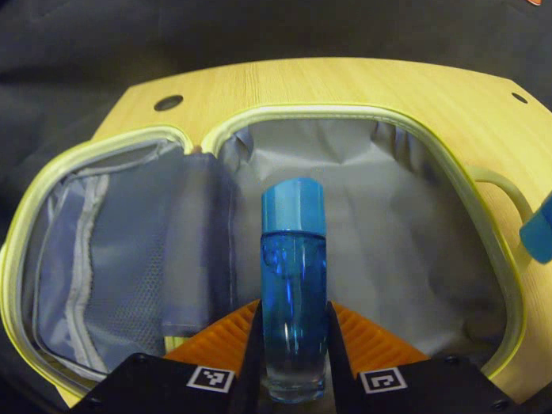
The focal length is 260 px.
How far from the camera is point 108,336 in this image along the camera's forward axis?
15.8 centimetres

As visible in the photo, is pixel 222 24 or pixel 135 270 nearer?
pixel 135 270

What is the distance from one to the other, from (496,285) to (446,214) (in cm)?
8.7

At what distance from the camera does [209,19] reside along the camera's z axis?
322mm

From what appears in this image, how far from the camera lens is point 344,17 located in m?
0.336

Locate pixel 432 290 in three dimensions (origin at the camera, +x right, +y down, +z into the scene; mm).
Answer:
(129, 83, 174)

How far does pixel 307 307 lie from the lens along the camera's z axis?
0.127 m

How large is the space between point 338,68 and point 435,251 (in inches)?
16.62

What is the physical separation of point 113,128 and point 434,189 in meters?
0.505

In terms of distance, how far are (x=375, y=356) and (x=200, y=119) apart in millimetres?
387

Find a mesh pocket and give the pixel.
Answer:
(108,254)

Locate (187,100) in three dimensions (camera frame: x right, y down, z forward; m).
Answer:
(-0.162, -0.211, 0.394)

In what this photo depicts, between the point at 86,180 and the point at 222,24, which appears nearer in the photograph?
the point at 86,180

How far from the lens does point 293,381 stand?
4.52 inches

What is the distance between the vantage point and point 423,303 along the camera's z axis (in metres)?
0.171

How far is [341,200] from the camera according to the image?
0.236m

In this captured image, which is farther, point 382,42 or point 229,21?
point 382,42

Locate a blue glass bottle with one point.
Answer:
(294, 279)

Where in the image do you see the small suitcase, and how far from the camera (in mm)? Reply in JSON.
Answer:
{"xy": [496, 246], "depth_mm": 133}

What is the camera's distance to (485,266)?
144 mm
